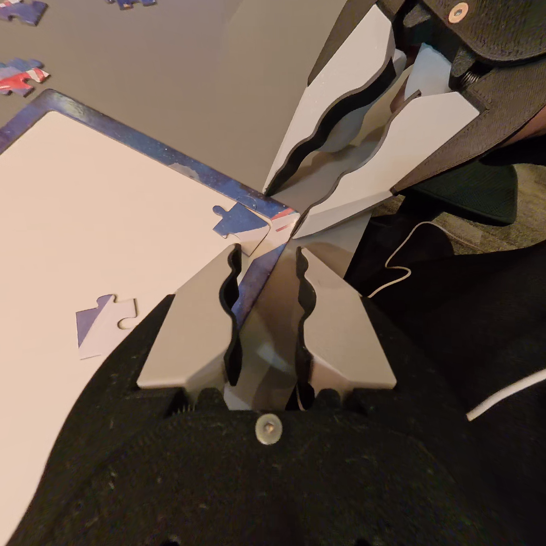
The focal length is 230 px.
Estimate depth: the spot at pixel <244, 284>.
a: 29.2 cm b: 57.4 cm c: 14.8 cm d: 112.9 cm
c
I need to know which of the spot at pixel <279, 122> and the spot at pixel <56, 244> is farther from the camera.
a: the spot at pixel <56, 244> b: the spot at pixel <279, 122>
b
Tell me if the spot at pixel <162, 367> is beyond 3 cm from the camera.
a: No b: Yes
b
